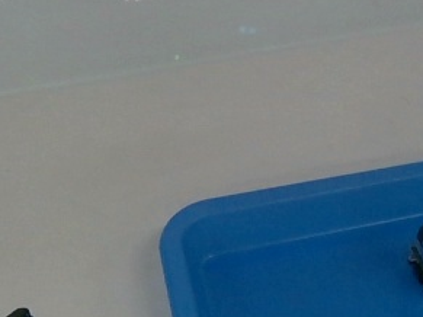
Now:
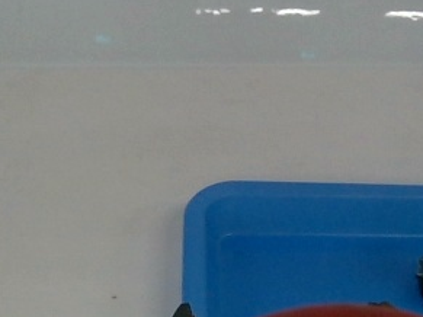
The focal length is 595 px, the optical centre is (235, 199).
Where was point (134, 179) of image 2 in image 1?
[97, 209]
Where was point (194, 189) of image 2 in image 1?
[164, 215]
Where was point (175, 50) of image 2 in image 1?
[111, 56]
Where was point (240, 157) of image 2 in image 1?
[204, 164]
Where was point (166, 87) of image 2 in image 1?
[110, 99]
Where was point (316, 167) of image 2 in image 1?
[284, 160]
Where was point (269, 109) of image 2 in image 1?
[223, 105]
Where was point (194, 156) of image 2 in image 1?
[155, 171]
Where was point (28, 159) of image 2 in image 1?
out of view
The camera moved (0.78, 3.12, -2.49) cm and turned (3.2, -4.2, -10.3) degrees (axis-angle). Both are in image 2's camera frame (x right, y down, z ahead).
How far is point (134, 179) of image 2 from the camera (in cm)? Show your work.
Same point in image 1: (97, 209)
Lens distortion: small
With the camera's turn undone = (97, 209) rotated by (-3.2, 4.2, 10.3) degrees = (139, 221)
Parallax in y = 221 - 179 = 42 px
Pixels from centre = 221 - 199 = 22 px
Depth = (focal length × move down - pixels from centre × move ahead) / parallax = (595 × 3.12 - 22 × (-2.49)) / 42 = (1856.4 - (-54.78)) / 42 = 1911.18 / 42 = 45.5 cm
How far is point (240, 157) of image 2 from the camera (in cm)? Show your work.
Same point in image 1: (204, 164)
Lens distortion: small
With the camera's turn undone = (204, 164) rotated by (-3.2, 4.2, 10.3) degrees = (251, 196)
Parallax in y = 196 - 157 = 39 px
Pixels from centre = 196 - 199 = -3 px
Depth = (focal length × move down - pixels from centre × move ahead) / parallax = (595 × 3.12 - (-3) × (-2.49)) / 39 = (1856.4 - 7.47) / 39 = 1848.93 / 39 = 47.4 cm
